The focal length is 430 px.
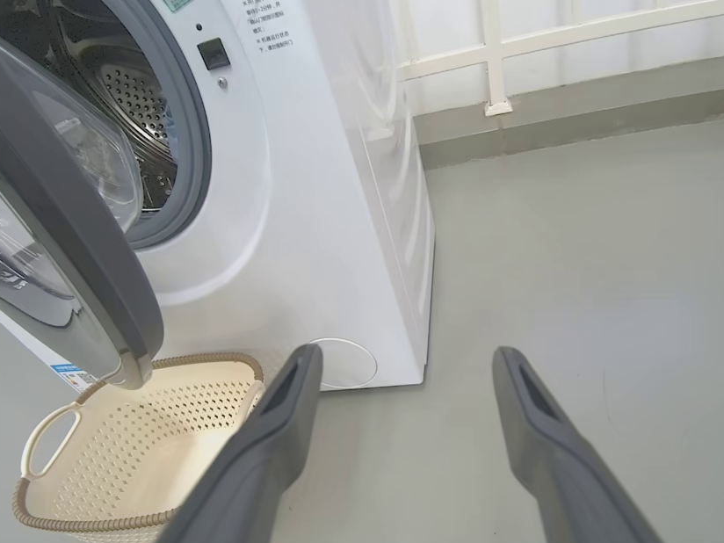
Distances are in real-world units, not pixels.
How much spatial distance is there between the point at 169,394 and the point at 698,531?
24.78 inches

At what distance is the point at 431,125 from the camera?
117.0cm

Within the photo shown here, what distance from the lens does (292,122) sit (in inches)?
14.81

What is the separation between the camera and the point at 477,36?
102.7 centimetres

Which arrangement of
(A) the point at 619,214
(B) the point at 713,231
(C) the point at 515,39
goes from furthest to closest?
(C) the point at 515,39, (A) the point at 619,214, (B) the point at 713,231

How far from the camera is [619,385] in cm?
49.9

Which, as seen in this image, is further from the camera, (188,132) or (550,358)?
(550,358)

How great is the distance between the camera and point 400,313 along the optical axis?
495 millimetres

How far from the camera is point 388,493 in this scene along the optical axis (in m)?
0.481

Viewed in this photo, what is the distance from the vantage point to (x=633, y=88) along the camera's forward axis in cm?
105.2

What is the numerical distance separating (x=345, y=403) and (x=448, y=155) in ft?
2.531

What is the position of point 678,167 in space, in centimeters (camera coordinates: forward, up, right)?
(85.2, 21.8, 65.9)

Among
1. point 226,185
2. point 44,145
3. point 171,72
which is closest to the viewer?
point 44,145

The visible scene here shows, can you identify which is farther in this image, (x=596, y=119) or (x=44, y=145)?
(x=596, y=119)

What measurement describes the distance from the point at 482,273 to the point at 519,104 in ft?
2.061

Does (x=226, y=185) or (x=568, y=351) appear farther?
(x=568, y=351)

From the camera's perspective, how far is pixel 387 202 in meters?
0.475

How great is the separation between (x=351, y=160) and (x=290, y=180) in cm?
6.2

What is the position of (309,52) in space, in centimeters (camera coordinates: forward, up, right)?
(34.0, 16.8, -4.0)

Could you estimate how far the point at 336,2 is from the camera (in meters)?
0.387

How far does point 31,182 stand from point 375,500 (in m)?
0.436

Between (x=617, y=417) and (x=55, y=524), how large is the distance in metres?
0.604

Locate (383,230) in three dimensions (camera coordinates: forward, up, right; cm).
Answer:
(45.3, 4.2, 2.3)
